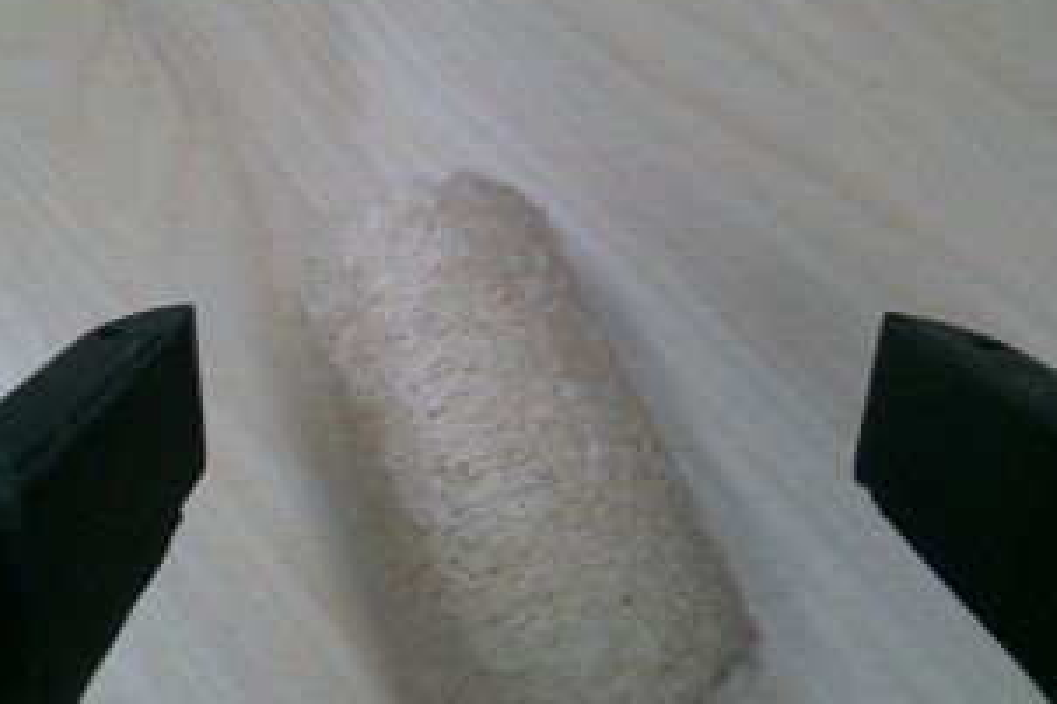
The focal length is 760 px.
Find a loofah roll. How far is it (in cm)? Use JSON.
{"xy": [554, 579], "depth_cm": 9.5}
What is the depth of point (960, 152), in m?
0.177
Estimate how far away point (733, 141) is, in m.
0.177
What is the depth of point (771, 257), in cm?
16.6
